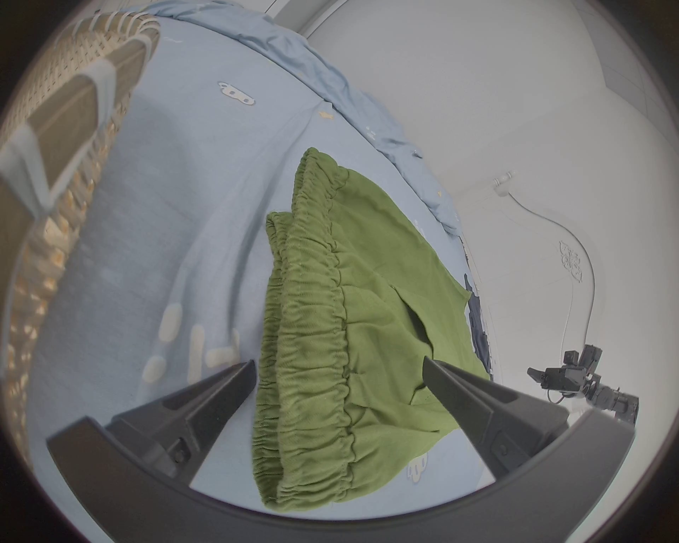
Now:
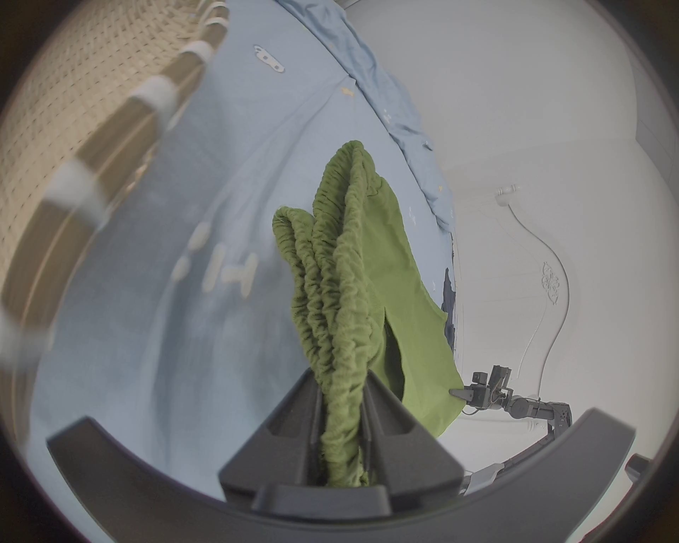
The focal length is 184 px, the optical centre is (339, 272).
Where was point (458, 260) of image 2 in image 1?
[473, 261]
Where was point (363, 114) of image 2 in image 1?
[347, 135]
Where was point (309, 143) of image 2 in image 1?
[294, 175]
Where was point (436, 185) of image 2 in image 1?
[435, 192]
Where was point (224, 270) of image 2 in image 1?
[206, 358]
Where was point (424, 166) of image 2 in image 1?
[419, 175]
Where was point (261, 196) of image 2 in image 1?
[242, 249]
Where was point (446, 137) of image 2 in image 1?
[431, 142]
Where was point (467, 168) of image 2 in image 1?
[459, 167]
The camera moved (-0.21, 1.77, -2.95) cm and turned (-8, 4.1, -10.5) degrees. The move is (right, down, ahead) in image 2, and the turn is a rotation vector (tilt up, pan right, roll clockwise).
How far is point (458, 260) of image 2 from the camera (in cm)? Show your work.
Same point in image 1: (473, 261)
Lens distortion: too large to triangulate
Depth by eye ≈ 101.1 cm
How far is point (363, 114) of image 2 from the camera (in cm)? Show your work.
Same point in image 1: (347, 135)
Lens distortion: too large to triangulate
Depth by eye ≈ 30.2 cm
